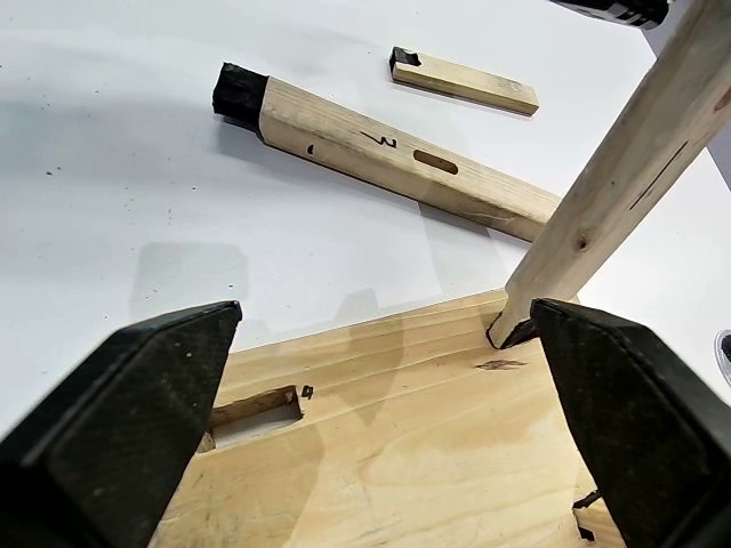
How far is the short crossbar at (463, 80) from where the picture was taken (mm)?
About 289 mm.
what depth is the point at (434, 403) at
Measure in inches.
About 6.2 in.
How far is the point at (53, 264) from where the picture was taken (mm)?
About 155 mm.
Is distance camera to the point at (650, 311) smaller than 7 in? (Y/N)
N.
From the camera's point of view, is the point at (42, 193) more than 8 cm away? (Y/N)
Y.
